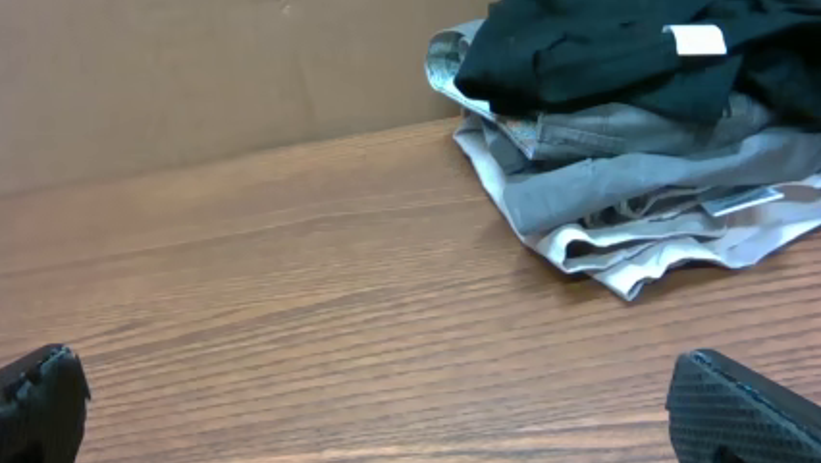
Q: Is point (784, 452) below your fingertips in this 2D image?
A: yes
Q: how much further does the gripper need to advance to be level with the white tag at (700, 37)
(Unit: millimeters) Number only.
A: 278
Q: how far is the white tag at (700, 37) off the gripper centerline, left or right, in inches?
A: right: 7.2
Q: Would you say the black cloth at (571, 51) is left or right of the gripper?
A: right
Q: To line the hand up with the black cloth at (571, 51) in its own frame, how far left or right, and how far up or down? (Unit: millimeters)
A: right: 114 and down: 28
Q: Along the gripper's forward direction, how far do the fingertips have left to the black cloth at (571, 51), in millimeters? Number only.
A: 291
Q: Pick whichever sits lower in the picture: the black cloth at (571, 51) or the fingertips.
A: the fingertips
